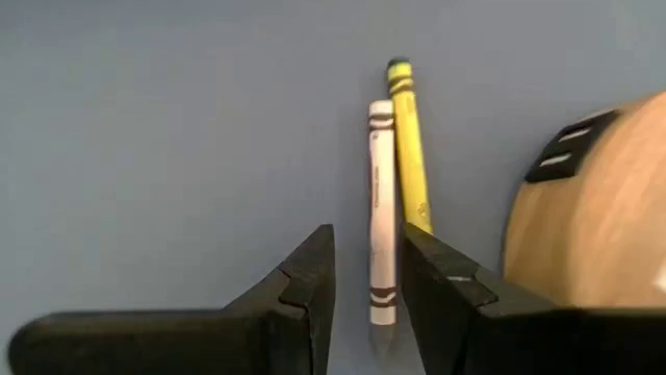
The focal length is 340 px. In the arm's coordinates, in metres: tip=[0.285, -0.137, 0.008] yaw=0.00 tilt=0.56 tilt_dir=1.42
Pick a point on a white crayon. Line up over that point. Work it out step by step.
White crayon: at (382, 198)
Going straight down, the gripper lands at: (359, 245)
Gap right in the image ≈ 0.007 m
Gap up in the image ≈ 0.016 m
Image right, in the arm's axes = (cos(yaw), sin(yaw)) = (cos(0.00), sin(0.00)) = (1.000, 0.000)
Image up, in the arm's axes = (-sin(yaw), cos(yaw)) = (0.000, 1.000)
Move = gap right × image right + gap up × image up = 0.007 × (1.000, 0.000) + 0.016 × (0.000, 1.000) = (0.007, 0.016) m
Target = tip + move = (0.285, -0.137) + (0.007, 0.016) = (0.292, -0.121) m
Length of the move = √(0.007² + 0.016²) = 0.017 m
Lined up before the move (within 0.02 m)? 0.017 < 0.02, so yes
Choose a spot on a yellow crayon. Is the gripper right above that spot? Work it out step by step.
Yellow crayon: at (411, 147)
Going straight down, the gripper lands at: (359, 245)
Gap right in the image ≈ 0.018 m
Gap up in the image ≈ 0.034 m
Image right, in the arm's axes = (cos(yaw), sin(yaw)) = (cos(0.00), sin(0.00)) = (1.000, 0.000)
Image up, in the arm's axes = (-sin(yaw), cos(yaw)) = (0.000, 1.000)
Move = gap right × image right + gap up × image up = 0.018 × (1.000, 0.000) + 0.034 × (0.000, 1.000) = (0.018, 0.034) m
Target = tip + move = (0.285, -0.137) + (0.018, 0.034) = (0.303, -0.103) m
Length of the move = √(0.018² + 0.034²) = 0.038 m
Lined up (within 0.02 m)? 0.038 ≥ 0.02, so no
